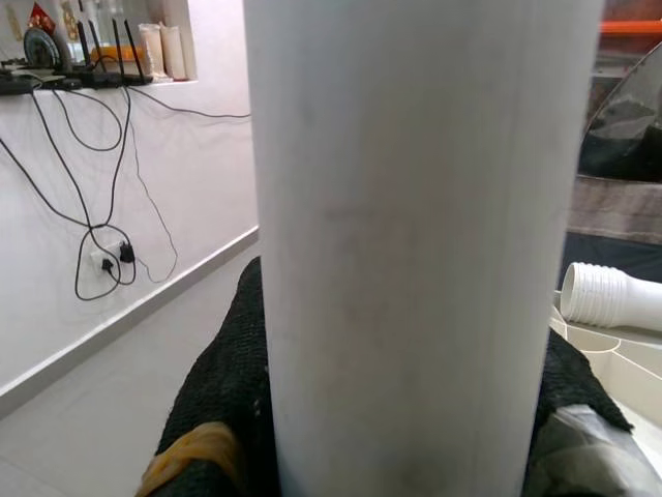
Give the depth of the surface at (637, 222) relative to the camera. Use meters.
0.834 m.
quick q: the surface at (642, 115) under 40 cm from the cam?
No.
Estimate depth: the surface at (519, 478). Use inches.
2.5 in.
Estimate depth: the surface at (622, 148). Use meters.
0.812 m.
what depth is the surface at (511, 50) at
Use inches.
1.8 in.
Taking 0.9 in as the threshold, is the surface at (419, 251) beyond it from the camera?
Yes.
